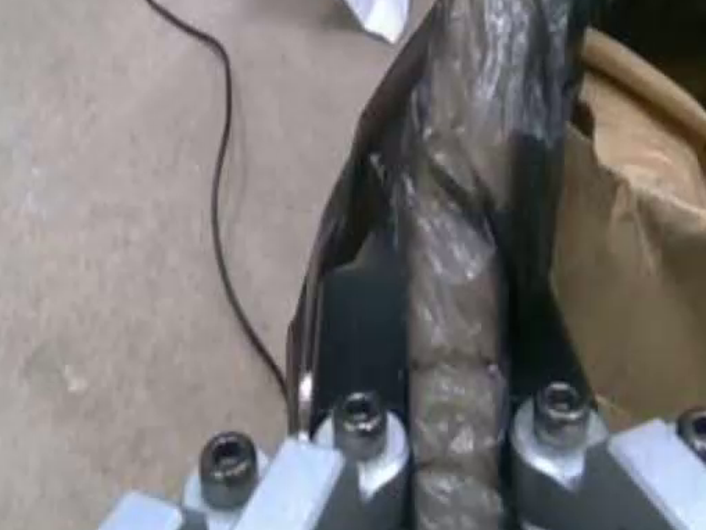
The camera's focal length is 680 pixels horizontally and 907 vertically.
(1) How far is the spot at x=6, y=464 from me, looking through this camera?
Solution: Approximately 63.4 cm
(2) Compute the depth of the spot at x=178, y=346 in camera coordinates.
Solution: Approximately 67.0 cm
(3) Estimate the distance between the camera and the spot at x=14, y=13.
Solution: Approximately 101.5 cm
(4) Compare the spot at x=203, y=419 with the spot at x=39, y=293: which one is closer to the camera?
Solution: The spot at x=203, y=419
